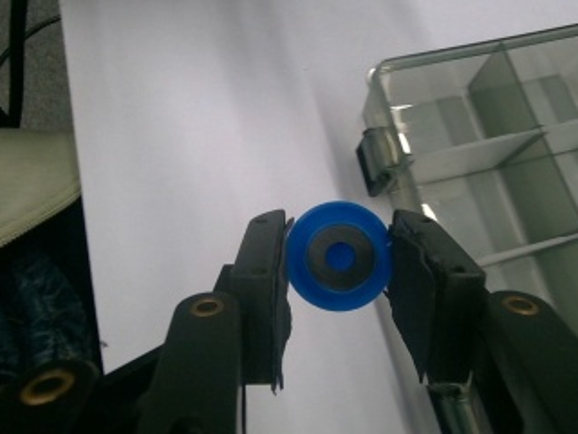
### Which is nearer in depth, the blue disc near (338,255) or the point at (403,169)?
the blue disc near (338,255)

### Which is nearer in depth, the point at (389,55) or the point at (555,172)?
the point at (555,172)

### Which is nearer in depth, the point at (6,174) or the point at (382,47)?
the point at (382,47)

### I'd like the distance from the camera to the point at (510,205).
20.1 centimetres

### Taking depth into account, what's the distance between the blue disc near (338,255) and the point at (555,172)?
13.4 centimetres

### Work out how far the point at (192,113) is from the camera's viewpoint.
21.5 centimetres

